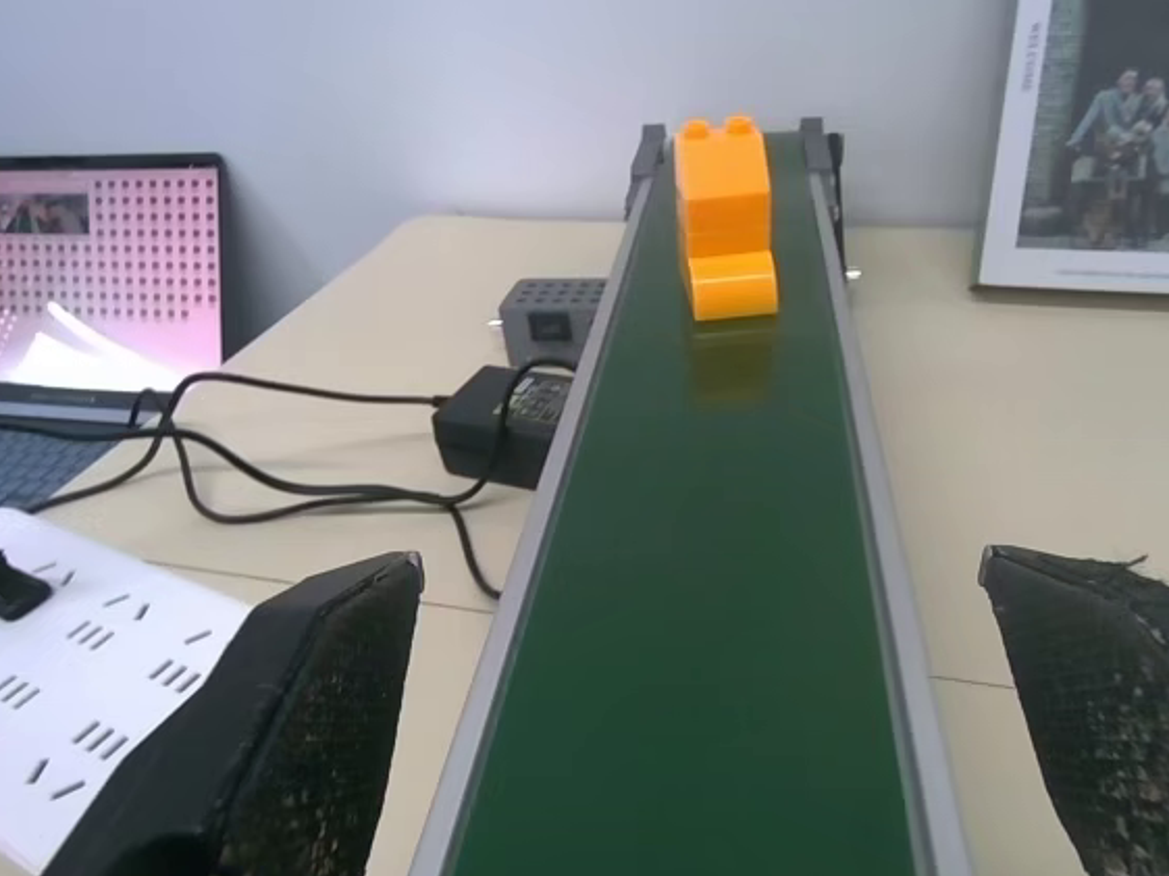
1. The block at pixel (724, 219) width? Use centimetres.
3.4cm
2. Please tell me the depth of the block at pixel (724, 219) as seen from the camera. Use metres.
0.305m
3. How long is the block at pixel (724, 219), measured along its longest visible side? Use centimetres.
7.2cm
